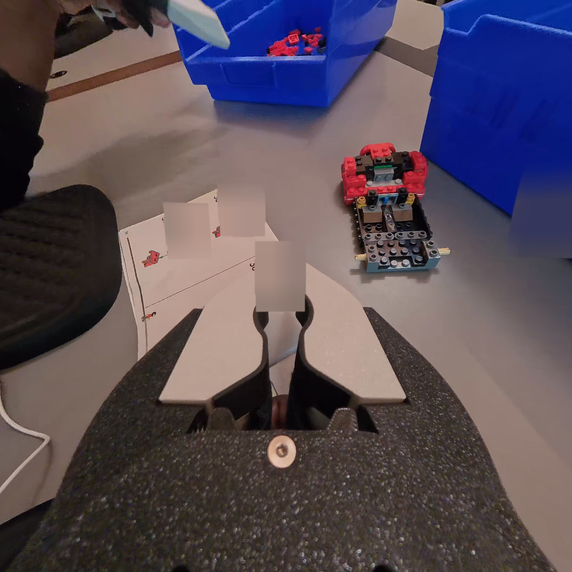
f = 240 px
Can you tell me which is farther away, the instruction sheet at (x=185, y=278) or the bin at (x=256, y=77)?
the bin
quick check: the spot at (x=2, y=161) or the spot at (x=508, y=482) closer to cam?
the spot at (x=508, y=482)
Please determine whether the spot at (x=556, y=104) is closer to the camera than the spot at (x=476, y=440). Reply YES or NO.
NO
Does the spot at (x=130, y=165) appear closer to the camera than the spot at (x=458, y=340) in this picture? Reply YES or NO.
NO
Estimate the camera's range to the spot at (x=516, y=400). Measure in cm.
around 13.3 centimetres
